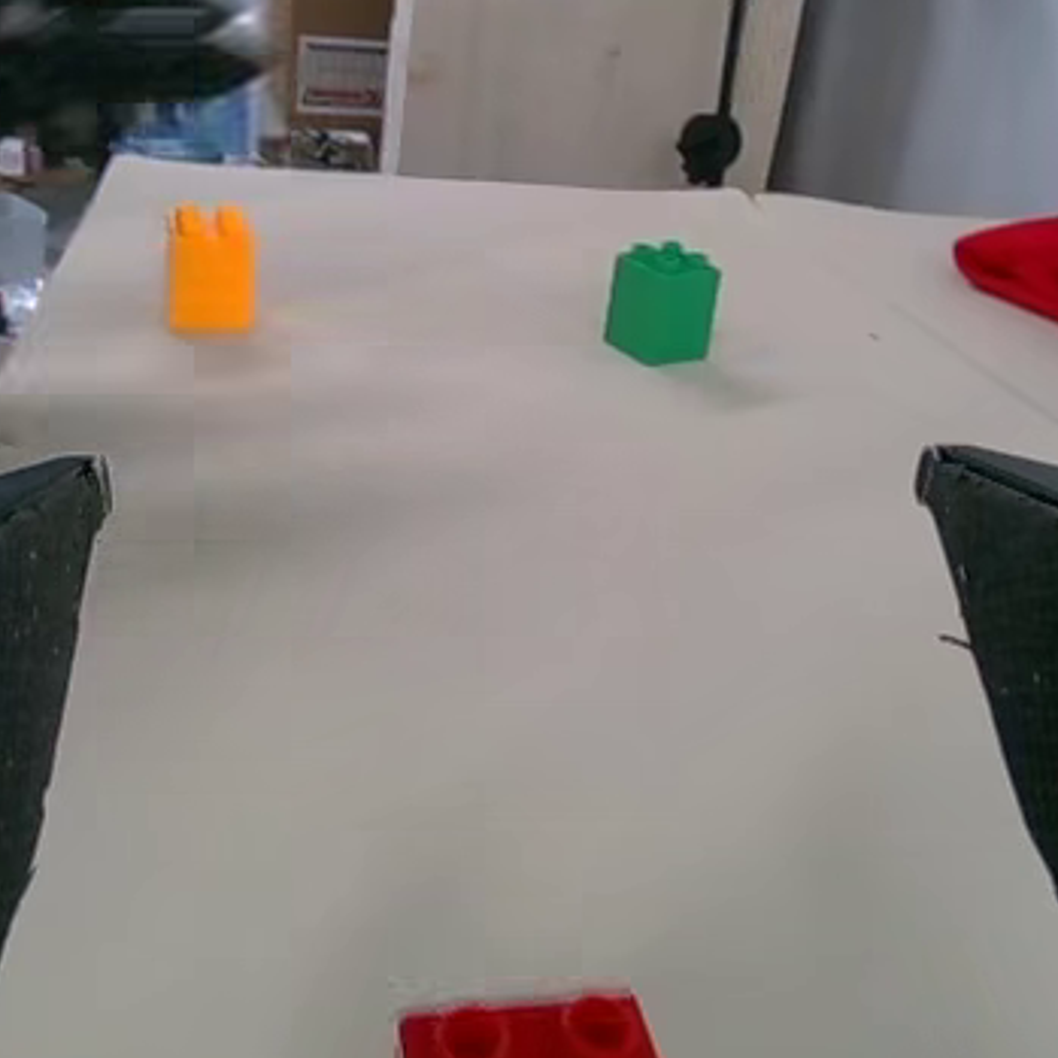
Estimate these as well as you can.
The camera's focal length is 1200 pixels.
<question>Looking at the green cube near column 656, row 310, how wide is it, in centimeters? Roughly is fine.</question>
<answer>4 centimeters</answer>
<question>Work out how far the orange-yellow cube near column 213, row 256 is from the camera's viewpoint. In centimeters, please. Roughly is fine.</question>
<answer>46 centimeters</answer>
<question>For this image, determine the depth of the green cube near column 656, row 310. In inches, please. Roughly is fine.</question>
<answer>19 inches</answer>
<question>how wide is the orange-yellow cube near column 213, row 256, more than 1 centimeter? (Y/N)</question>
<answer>Y</answer>
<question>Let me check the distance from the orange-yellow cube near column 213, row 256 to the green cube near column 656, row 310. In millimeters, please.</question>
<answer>176 millimeters</answer>
